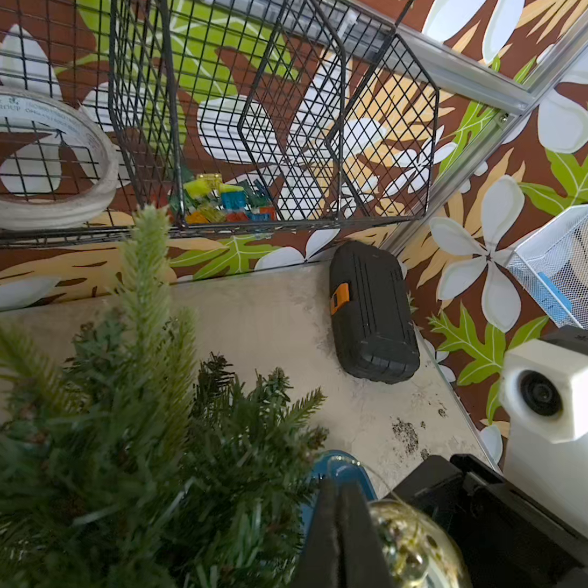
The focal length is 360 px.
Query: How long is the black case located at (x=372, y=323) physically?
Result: 25.0 centimeters
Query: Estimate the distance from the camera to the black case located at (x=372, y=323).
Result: 60.2 centimeters
